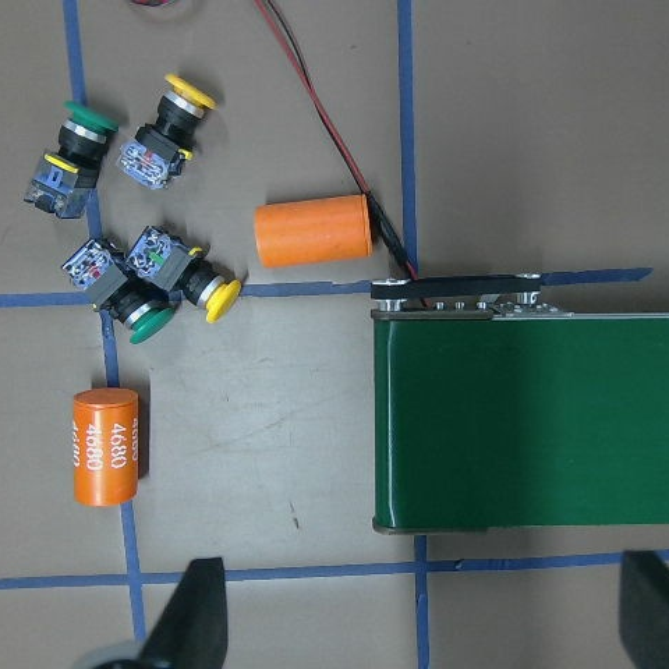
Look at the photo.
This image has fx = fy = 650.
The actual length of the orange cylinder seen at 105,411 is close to 3.5 in.
